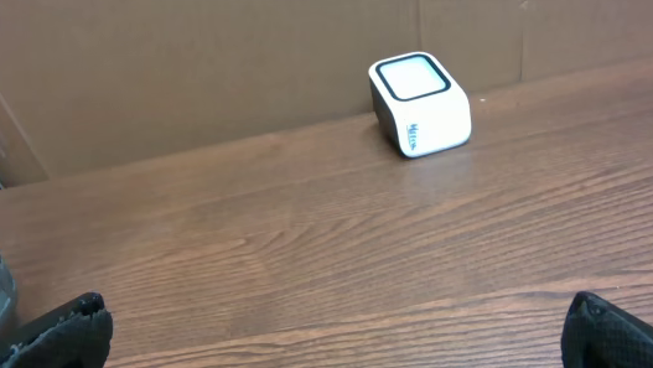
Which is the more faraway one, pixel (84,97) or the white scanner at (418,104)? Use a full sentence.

Of pixel (84,97) and the white scanner at (418,104), the one farther from the camera is pixel (84,97).

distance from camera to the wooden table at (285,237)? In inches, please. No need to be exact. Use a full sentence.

The wooden table at (285,237) appears at a camera distance of 16 in.

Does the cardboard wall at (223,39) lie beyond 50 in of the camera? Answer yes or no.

No.

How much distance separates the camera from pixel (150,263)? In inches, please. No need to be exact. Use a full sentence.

In this image, the depth of pixel (150,263) is roughly 16 in.

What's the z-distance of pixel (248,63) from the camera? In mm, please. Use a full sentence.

Looking through the camera, pixel (248,63) is about 591 mm away.

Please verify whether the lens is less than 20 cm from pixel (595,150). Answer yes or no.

No.

